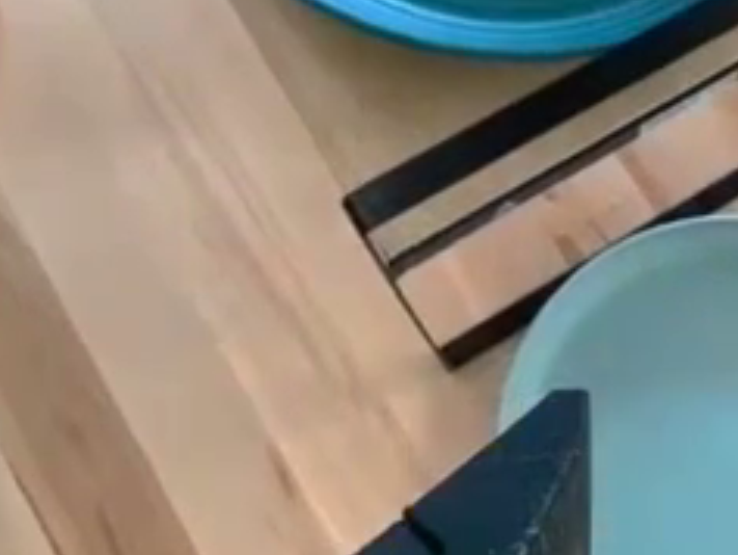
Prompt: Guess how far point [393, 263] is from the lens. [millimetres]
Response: 269 mm

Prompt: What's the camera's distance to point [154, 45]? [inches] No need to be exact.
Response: 19 in

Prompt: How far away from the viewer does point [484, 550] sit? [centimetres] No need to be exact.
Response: 7 cm

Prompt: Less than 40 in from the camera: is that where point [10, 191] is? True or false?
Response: true

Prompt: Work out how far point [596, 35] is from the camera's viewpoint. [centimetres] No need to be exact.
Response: 26 cm

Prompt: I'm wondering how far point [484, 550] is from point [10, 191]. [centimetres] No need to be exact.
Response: 42 cm

